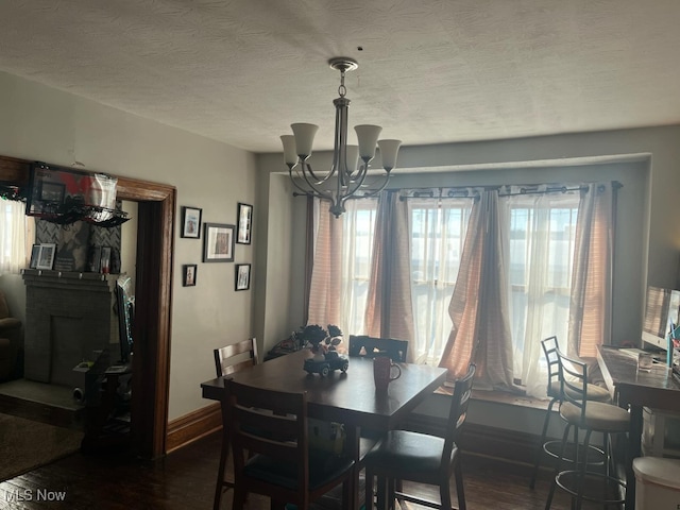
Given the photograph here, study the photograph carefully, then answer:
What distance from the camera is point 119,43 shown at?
2180mm

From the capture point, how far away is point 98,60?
240 cm

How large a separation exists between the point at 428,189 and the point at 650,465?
2679 millimetres

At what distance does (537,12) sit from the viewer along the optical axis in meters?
1.79

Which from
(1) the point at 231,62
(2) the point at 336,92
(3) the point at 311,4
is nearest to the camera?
(3) the point at 311,4

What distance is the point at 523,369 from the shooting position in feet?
13.2

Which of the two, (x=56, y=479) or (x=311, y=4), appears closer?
(x=311, y=4)

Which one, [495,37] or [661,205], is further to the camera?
[661,205]

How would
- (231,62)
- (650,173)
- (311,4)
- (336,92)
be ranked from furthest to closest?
(650,173), (336,92), (231,62), (311,4)

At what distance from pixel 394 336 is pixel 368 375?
5.48ft

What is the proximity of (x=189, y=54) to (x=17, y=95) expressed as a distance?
1.13m

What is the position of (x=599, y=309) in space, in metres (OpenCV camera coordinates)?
(1.95, 0.41, 3.74)

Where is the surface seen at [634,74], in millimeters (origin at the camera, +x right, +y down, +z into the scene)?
(1405, -858, 2371)

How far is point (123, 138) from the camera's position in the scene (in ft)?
10.9

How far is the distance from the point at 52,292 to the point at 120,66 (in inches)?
148

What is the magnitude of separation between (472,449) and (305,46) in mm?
3215

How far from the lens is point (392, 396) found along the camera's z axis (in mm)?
2414

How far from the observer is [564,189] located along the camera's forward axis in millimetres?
3867

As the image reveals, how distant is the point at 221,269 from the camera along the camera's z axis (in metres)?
4.23

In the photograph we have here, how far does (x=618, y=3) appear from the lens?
1710mm

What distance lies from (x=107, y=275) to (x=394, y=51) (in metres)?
3.89

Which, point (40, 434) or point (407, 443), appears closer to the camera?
point (407, 443)

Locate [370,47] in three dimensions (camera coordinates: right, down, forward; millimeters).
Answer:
(130, -894, 2141)
